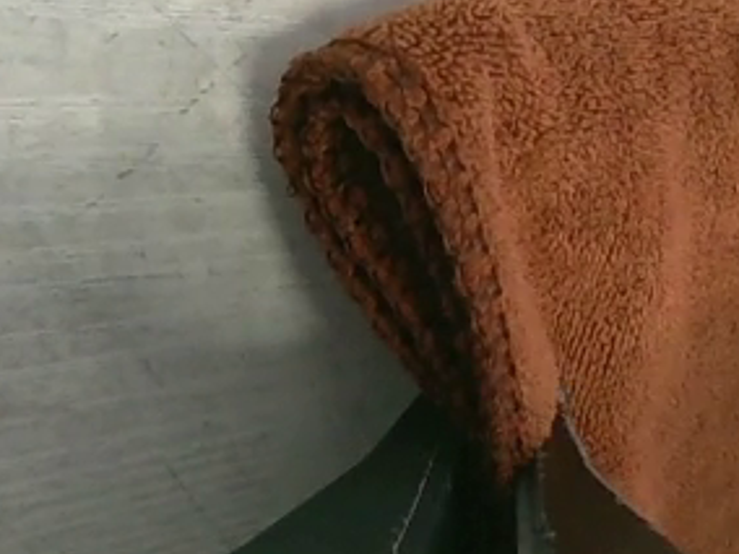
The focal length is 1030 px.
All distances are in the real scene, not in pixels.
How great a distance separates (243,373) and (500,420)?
3.3cm

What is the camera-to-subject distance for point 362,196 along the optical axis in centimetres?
12.3

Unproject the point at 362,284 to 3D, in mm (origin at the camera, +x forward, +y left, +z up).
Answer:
(127, 0, -1)

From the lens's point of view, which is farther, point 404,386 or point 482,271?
point 404,386

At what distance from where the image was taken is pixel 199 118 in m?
0.12

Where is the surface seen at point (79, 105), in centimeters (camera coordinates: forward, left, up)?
(10.7, 2.8, 1.7)

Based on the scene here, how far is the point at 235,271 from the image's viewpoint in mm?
124

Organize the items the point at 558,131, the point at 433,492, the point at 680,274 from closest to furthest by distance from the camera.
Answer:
1. the point at 433,492
2. the point at 558,131
3. the point at 680,274

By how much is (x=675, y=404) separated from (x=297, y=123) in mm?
90

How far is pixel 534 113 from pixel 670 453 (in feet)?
0.26

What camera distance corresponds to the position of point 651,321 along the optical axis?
15.7cm

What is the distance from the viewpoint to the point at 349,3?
0.12 m

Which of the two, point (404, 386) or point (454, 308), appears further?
point (404, 386)

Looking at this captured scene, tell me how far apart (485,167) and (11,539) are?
0.07 meters

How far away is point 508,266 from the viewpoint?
12.1 centimetres

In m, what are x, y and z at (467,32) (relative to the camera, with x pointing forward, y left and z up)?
(0.119, -0.012, 0.028)

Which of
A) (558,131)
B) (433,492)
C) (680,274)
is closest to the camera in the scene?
(433,492)

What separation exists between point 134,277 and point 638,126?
0.07 m

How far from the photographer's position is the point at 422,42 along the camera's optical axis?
11.6 centimetres

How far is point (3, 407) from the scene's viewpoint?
113 millimetres

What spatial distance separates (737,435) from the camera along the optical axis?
0.627 ft

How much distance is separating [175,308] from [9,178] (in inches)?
0.95
